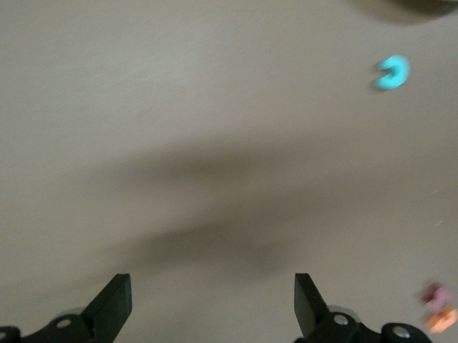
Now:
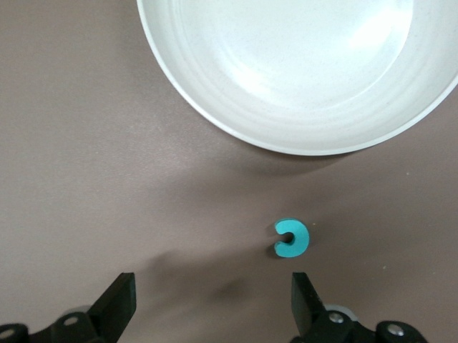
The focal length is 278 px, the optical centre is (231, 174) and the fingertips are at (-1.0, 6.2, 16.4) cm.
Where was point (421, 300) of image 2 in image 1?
out of view
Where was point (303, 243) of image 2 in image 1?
[405, 74]
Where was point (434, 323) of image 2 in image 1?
out of view
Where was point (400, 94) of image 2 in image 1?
out of view
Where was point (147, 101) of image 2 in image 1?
out of view
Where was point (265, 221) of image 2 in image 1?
[373, 58]
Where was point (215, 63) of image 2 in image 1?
out of view
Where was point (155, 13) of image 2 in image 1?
out of view
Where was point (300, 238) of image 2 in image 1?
[403, 70]
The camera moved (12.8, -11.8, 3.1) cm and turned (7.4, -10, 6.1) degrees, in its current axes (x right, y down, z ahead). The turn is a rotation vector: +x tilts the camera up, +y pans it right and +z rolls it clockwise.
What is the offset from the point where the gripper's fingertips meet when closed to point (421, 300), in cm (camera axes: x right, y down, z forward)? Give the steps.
Same point in image 1: out of view, so can't triangulate
Depth by eye ~ 18.8 cm
Right of the camera ~ 13.0 cm
Down from the camera ~ 8.6 cm
Offset = (right, down, depth) - fingertips = (13.0, 8.6, 18.8) - (-1.0, 6.2, 16.4) = (14.0, 2.4, 2.4) cm
Between the fingers? no
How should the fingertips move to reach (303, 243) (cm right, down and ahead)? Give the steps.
Same point in image 1: (405, 74)
Lens distortion: small
Corrected for the turn = (405, 74) rotated by (-7.4, 10, -6.1) degrees = (460, 81)
Disparity in y = 81 - 243 = -162 px
Pixels from centre = 81 - 174 = -93 px
Depth = (focal length * move down - pixels from centre * move ahead) / disparity = (278 * (-11.8) - (-93) * 3.1) / (-162) = (-3280.4 - (-288.3)) / (-162) = -2992.1 / (-162) = 18.5 cm
Right of the camera = (x - centre x) * depth / focal length = (303 - 231) * 18.5 / 278 = 4.8 cm
Down from the camera = (y - centre y) * depth / focal length = (243 - 174) * 18.5 / 278 = 4.6 cm
Offset = (right, down, depth) - fingertips = (4.8, 4.6, 18.5) - (-1.0, 6.2, 16.4) = (5.8, -1.6, 2.1) cm
Between the fingers? no
